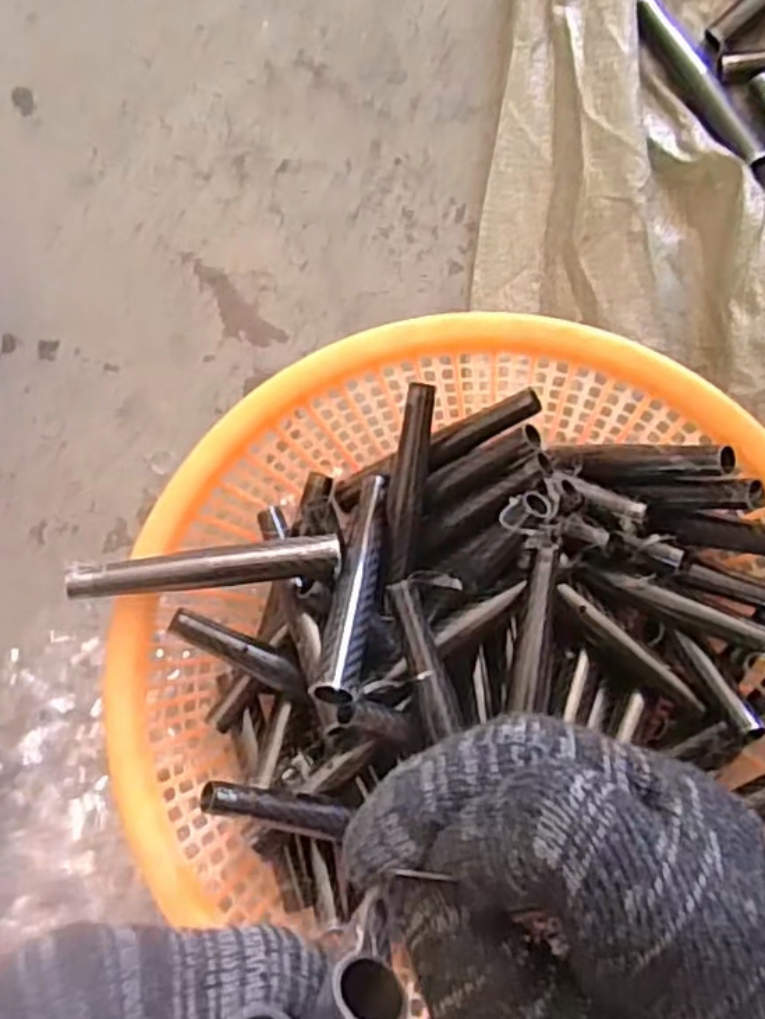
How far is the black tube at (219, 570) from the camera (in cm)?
46.8
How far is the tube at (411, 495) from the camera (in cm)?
52.0
